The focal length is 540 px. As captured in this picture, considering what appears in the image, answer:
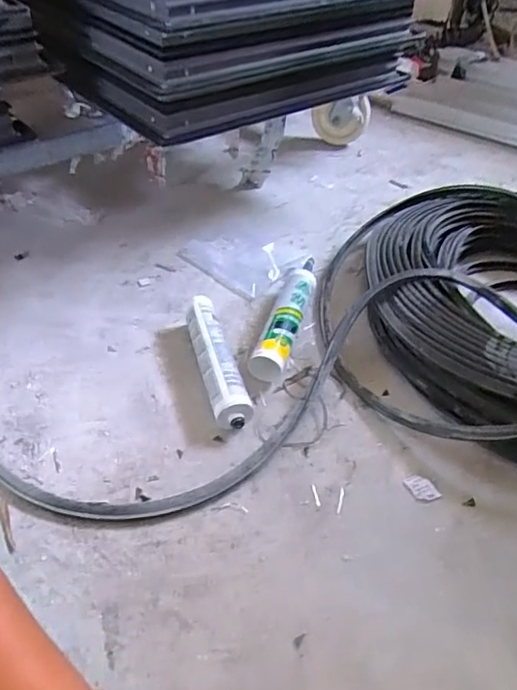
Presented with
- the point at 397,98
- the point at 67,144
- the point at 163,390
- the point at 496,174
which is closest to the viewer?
the point at 163,390

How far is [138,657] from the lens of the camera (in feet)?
1.67

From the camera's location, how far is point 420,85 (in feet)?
5.64

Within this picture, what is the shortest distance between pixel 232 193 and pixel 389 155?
1.468 ft

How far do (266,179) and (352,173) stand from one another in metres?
0.23

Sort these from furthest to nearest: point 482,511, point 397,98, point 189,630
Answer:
point 397,98, point 482,511, point 189,630

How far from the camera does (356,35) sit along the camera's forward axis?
2.970 ft

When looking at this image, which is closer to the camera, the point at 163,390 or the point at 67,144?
the point at 163,390

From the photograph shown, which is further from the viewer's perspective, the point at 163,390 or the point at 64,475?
the point at 163,390

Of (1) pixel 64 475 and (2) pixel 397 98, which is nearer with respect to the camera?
(1) pixel 64 475

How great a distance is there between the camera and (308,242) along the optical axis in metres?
1.04

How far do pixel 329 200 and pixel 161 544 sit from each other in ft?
2.74

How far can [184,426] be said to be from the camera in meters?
0.71

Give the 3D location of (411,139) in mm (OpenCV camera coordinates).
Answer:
(411, -552, 1460)

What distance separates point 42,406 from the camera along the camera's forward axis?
71.6 centimetres

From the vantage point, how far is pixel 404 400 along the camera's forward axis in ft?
2.47

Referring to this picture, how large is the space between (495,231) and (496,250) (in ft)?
0.12

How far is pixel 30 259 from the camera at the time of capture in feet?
3.23

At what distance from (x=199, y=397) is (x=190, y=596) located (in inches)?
10.25

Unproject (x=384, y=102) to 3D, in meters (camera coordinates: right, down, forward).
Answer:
(0.359, -0.690, 1.548)

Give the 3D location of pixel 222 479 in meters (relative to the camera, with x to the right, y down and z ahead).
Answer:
(-0.042, 0.156, 0.631)

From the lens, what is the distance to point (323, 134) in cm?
140.7

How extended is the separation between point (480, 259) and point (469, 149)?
1.845 feet
